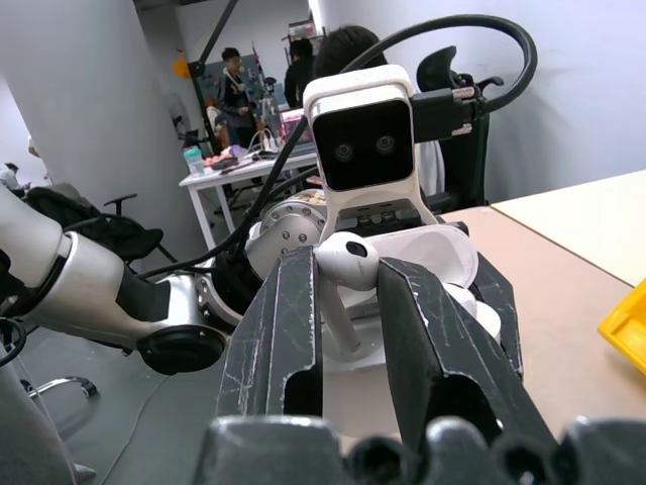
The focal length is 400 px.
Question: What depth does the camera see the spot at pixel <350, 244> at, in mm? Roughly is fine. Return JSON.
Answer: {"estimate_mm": 98}

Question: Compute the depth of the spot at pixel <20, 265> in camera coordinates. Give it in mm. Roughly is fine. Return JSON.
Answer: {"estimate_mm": 238}

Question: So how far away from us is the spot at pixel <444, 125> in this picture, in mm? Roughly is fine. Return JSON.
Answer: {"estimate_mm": 170}

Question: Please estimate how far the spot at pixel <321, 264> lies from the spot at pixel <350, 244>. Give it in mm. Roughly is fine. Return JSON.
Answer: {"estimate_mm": 9}

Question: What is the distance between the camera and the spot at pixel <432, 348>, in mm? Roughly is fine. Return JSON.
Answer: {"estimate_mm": 64}

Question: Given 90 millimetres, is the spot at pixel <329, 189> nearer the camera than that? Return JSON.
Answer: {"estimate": false}

